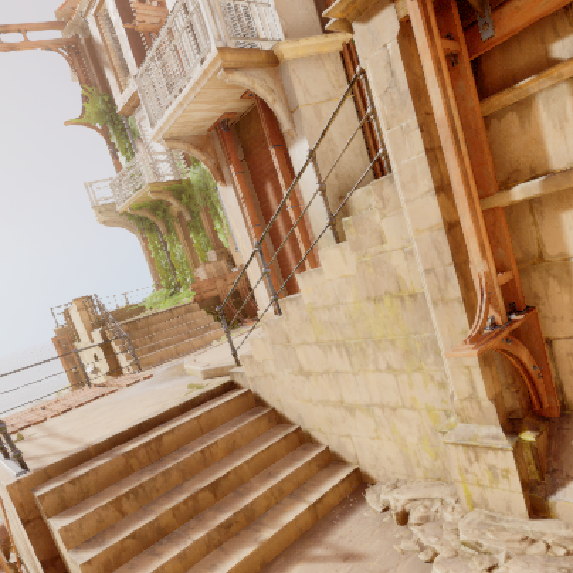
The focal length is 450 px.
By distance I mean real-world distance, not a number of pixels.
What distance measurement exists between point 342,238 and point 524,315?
4.65 m

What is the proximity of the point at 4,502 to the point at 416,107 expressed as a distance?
7.21m

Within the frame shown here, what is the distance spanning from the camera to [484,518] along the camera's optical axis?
11.7ft

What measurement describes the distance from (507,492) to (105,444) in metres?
4.84

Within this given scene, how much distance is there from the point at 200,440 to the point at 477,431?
3.79 m

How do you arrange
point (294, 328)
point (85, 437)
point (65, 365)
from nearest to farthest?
point (294, 328)
point (85, 437)
point (65, 365)

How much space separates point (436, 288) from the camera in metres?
3.62

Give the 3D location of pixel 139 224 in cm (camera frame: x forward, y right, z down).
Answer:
(2262, -678, -277)

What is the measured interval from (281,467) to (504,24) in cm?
499

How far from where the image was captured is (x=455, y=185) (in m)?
3.15

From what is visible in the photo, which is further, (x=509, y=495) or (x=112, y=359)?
(x=112, y=359)

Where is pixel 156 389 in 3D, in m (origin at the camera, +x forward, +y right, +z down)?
(8.38, -2.31, 1.90)

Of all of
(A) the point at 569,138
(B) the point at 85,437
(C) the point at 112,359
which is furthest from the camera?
(C) the point at 112,359

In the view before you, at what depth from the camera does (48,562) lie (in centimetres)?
536

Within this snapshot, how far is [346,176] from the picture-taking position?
7790 millimetres

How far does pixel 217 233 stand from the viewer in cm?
1781

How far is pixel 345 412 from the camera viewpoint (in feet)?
17.4

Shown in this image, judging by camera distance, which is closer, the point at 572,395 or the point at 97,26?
the point at 572,395

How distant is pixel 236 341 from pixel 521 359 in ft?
24.8

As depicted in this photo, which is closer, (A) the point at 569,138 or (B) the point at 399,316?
(A) the point at 569,138

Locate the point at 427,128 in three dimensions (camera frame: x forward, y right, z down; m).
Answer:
(3.40, 1.06, -1.16)

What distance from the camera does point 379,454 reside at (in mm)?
5043

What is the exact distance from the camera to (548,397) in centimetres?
345
